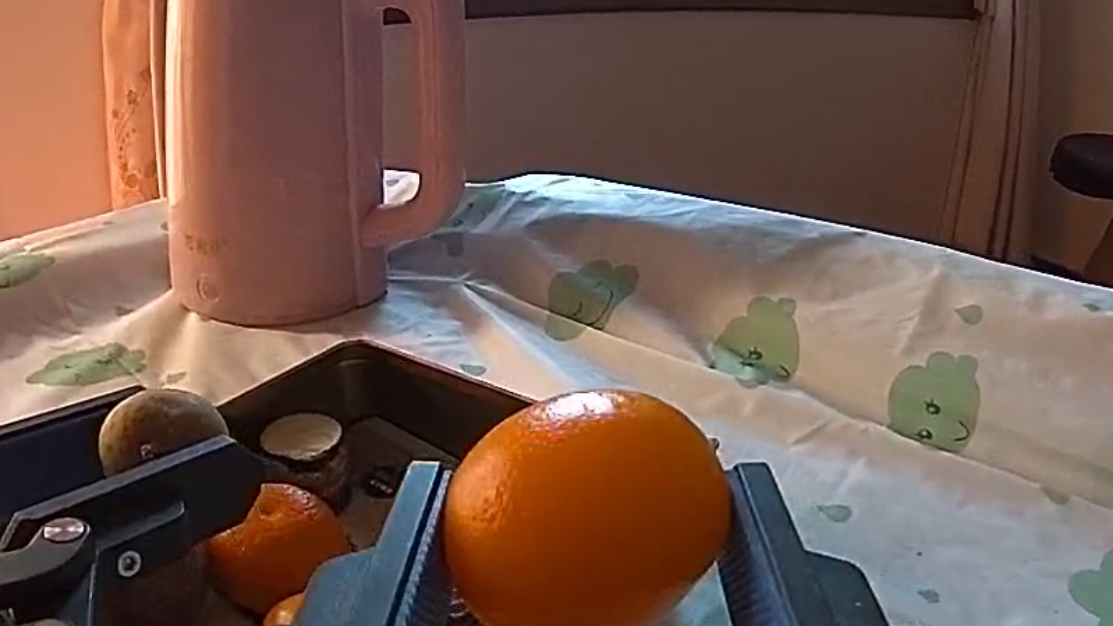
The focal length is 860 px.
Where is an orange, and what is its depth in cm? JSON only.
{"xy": [589, 508], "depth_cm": 10.0}
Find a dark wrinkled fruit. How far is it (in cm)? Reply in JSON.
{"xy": [156, 420], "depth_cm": 15.1}
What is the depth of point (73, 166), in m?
0.988
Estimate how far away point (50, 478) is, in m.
0.147
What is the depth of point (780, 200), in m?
1.851
